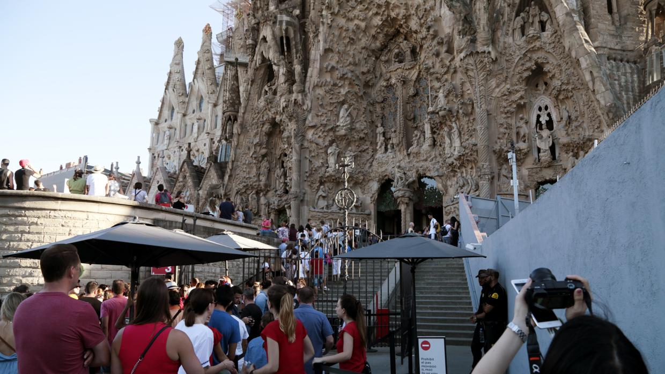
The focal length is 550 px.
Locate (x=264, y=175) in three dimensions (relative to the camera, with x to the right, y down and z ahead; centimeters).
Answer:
(-383, -65, 3100)

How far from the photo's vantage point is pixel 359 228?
13758mm

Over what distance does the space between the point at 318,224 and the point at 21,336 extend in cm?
2352

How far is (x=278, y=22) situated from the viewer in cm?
3034

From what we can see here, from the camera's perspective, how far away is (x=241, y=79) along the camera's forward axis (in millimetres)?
37188

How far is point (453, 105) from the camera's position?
2494 cm

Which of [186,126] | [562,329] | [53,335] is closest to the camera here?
[562,329]

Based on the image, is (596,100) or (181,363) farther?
(596,100)

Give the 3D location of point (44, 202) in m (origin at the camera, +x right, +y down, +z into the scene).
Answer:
(-6.59, 0.36, 12.55)

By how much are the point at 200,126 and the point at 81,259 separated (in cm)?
4503

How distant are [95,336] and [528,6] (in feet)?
80.3

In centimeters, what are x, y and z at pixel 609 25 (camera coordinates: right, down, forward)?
(1112, -649, 2203)

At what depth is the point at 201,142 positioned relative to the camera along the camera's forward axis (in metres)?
50.1

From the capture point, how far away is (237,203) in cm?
3114

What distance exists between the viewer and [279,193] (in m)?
29.7

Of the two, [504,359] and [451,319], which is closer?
[504,359]

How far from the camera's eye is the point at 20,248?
1239 centimetres

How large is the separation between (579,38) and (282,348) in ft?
67.4

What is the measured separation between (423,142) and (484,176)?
4.55m

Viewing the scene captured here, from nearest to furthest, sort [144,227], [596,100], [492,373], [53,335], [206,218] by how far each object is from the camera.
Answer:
[492,373] < [53,335] < [144,227] < [206,218] < [596,100]

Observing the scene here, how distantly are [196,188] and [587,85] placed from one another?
24.1 meters

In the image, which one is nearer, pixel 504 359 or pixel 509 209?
pixel 504 359

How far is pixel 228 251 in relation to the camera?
6.68 meters
